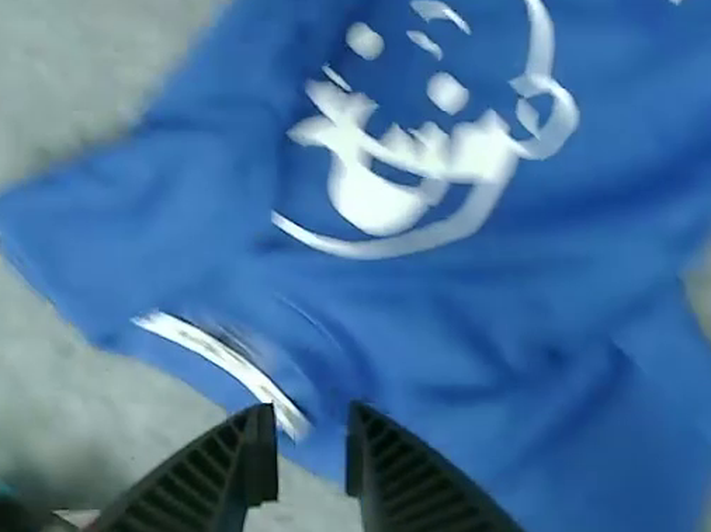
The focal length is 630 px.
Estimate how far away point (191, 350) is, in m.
0.282
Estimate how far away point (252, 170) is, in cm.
26.4
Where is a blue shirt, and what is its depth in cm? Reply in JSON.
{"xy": [457, 299], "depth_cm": 25.9}
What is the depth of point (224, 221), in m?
0.268
